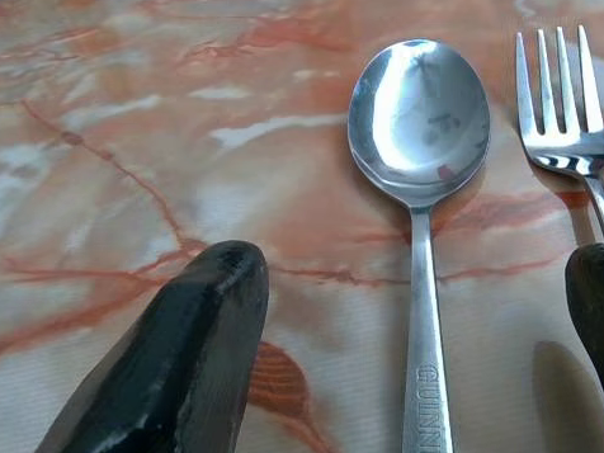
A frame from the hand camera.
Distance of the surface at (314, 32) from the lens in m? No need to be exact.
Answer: 0.22
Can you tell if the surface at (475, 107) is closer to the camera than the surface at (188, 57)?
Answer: Yes
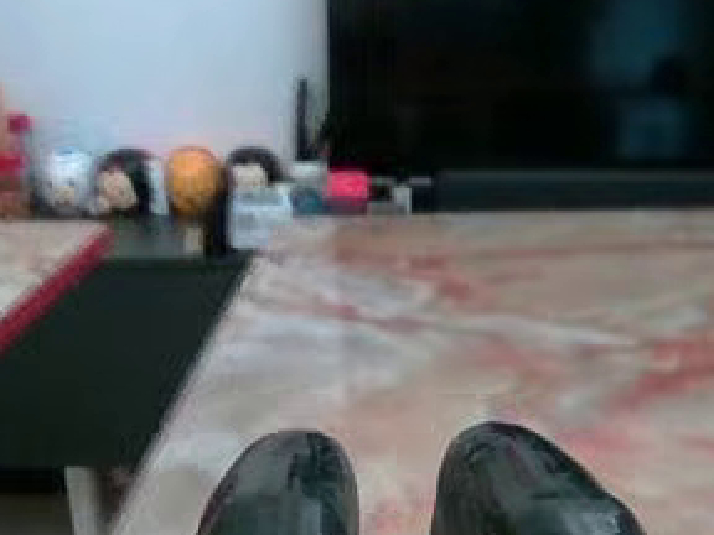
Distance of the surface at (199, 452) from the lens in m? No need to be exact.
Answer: 0.47
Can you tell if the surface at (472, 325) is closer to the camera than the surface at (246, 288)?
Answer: Yes
